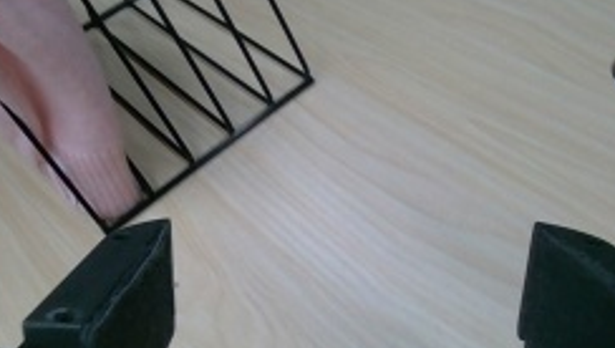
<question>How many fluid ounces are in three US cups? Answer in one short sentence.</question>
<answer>Three US cups hold 24 US fluid ounces.</answer>
<question>Can you tell how far the spot at pixel 114,157 is from the camera? No need to be exact. Answer in a sentence.</question>
<answer>It's about 29 cm away.</answer>
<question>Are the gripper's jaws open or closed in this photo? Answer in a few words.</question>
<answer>Open, with a wide gap</answer>
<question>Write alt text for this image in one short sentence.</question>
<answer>A black wire basket holding pink ribbed fabric sits on a pale wood-grain surface, seen between two dark gripper fingers.</answer>
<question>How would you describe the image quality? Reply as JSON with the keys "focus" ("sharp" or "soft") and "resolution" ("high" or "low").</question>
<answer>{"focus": "soft", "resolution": "low"}</answer>
